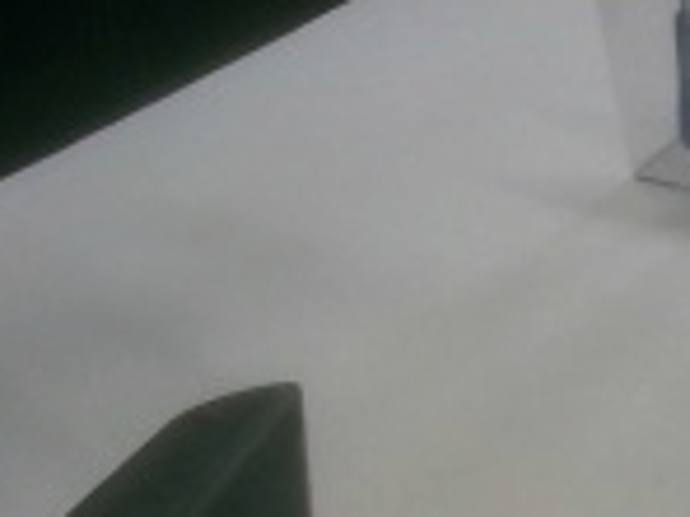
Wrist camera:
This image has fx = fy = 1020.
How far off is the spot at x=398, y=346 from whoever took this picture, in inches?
In this image, the depth of the spot at x=398, y=346 is roughly 13.2 inches.
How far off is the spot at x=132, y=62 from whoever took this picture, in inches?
In this image, the depth of the spot at x=132, y=62 is roughly 26.2 inches.
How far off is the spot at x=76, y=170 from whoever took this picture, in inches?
In this image, the depth of the spot at x=76, y=170 is roughly 22.1 inches.
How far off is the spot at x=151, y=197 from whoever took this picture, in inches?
In this image, the depth of the spot at x=151, y=197 is roughly 19.8 inches.
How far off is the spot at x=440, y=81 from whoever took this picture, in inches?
In this image, the depth of the spot at x=440, y=81 is roughly 20.5 inches.
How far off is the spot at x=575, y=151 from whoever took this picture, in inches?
In this image, the depth of the spot at x=575, y=151 is roughly 16.2 inches.
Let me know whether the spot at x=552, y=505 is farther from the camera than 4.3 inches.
Yes
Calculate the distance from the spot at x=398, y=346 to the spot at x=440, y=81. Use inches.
The straight-line distance between the spot at x=398, y=346 and the spot at x=440, y=81 is 8.7 inches.
